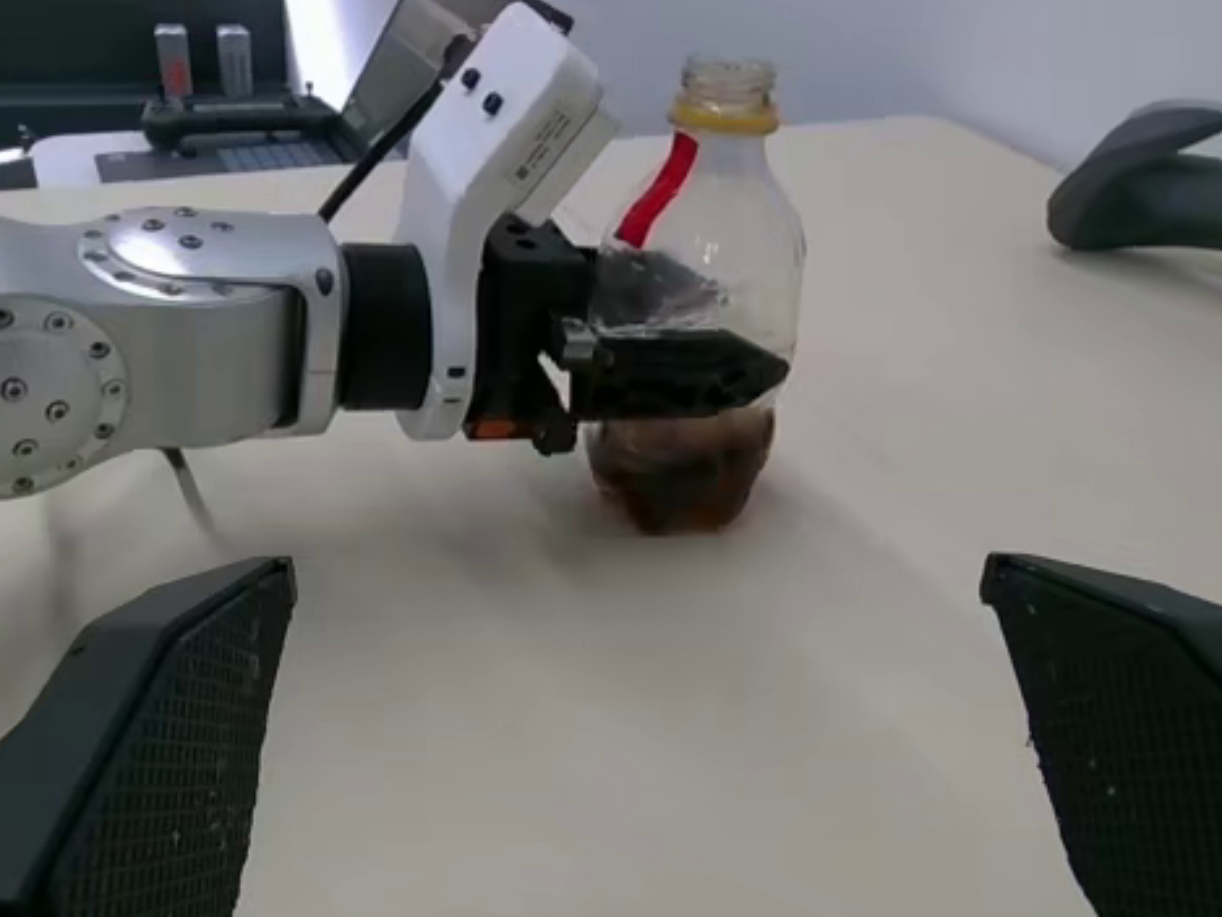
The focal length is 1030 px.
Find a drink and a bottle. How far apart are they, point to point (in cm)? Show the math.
Drink: at (682, 476), depth ≈ 35.9 cm
Bottle: at (698, 254), depth ≈ 31.7 cm
Difference across the image ≈ 6.8 cm
Depth difference = 35.9 − 31.7 = 4.2 cm
Total distance = √(difference across the image² + depth difference²) = √(6.8² + 4.2²) = 8.0 cm
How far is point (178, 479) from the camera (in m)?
0.38
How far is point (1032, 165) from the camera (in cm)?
73.6
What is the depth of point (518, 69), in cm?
26.0
